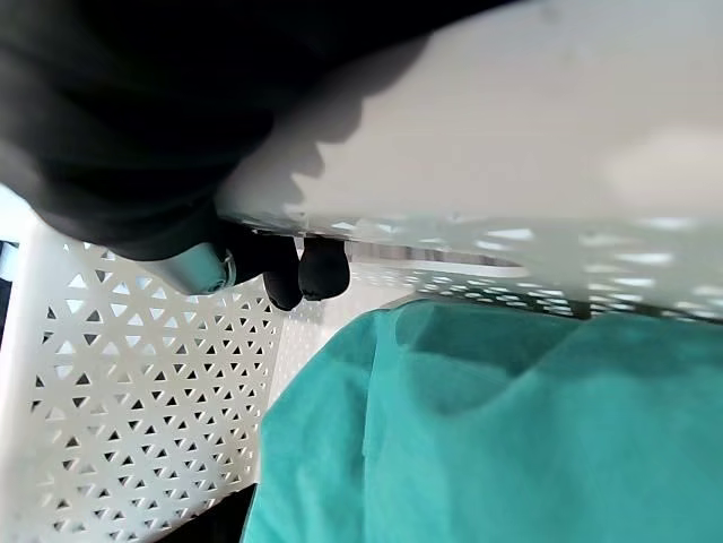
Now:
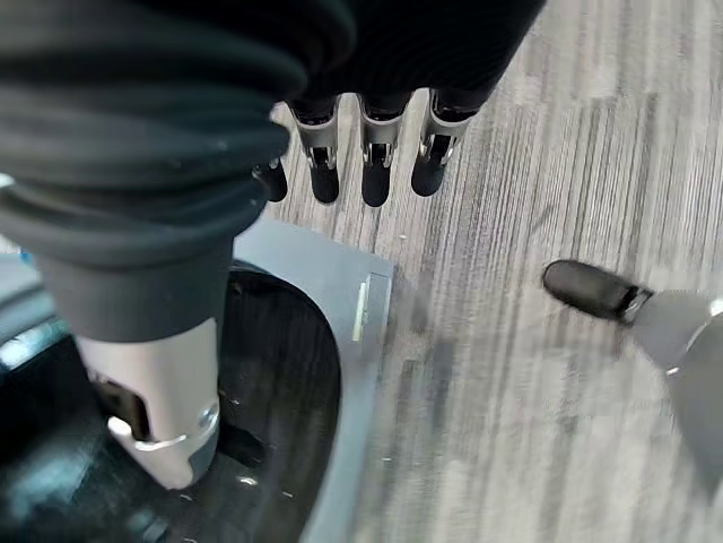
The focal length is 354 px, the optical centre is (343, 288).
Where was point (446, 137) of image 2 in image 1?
moved
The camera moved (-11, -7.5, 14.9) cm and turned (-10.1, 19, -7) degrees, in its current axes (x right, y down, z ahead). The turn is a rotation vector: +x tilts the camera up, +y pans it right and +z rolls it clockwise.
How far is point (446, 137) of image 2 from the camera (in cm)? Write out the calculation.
Match in image 1: it moved, so can't triangulate
Depth ~ 14.3 cm
